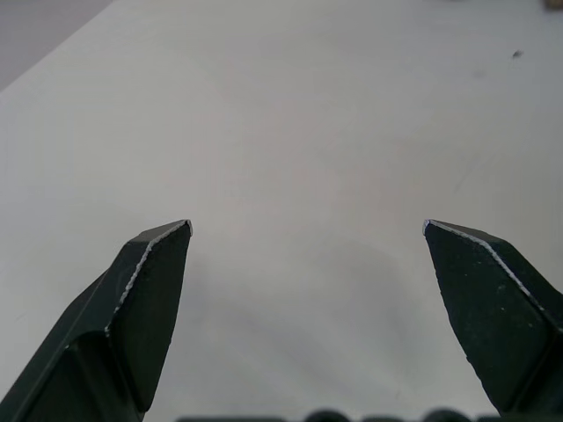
Is pixel (356, 332) out past 17 cm from the camera? Return a boolean.
False
How far from the camera would you say pixel (332, 315) is, in cm?
12.5 cm
From this vantage point, how far off is pixel (338, 343), in cm?
11.9 cm
How far is it from pixel (332, 315) over to pixel (533, 378), in cm?
7.0 cm
